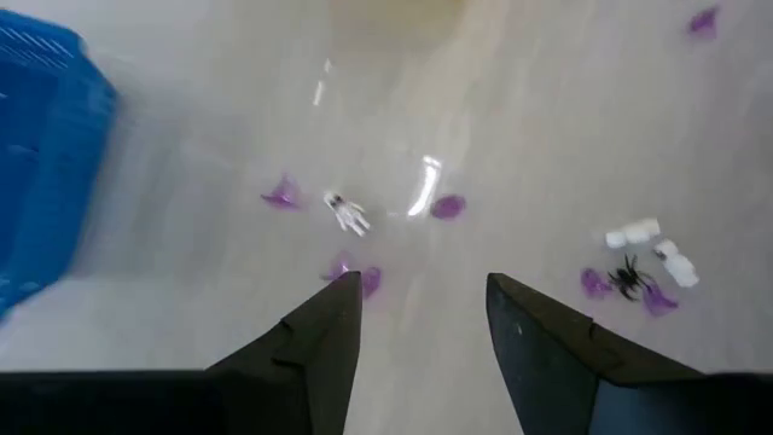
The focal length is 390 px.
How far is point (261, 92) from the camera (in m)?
0.256
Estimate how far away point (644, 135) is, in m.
0.285
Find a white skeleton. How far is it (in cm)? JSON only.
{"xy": [350, 216], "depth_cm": 26.3}
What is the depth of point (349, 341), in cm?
8.7
